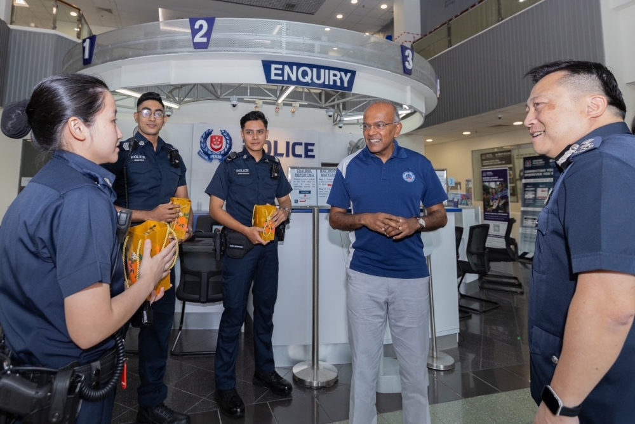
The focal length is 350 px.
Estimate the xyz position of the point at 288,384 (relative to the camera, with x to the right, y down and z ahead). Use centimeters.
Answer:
(-20, 116, 235)

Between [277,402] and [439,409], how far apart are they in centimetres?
102

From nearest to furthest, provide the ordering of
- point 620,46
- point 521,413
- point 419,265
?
point 419,265
point 521,413
point 620,46

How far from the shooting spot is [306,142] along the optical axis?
6812mm

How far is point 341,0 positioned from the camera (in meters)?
9.16

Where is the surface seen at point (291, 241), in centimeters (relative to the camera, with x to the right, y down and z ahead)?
(-22, 24, 287)

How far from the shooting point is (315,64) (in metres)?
3.31

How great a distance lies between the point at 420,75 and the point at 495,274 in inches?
154

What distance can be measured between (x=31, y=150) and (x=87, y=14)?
4924 mm

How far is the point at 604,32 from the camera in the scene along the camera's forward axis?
5.38m

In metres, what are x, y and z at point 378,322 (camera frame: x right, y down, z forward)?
(0.31, 0.56, 1.76)

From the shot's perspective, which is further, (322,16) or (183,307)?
(322,16)

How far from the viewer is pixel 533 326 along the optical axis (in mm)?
989

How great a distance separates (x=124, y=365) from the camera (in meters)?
0.98

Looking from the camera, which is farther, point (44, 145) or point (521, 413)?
point (521, 413)

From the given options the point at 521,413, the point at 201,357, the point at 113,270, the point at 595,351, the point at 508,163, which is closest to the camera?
the point at 595,351

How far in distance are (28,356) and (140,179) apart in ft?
4.22

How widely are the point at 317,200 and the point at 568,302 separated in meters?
2.86

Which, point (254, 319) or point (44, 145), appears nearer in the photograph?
point (44, 145)

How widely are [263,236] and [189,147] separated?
4887mm

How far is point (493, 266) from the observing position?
7242 millimetres

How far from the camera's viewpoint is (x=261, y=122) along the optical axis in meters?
2.37

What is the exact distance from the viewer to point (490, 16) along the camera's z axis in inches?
281
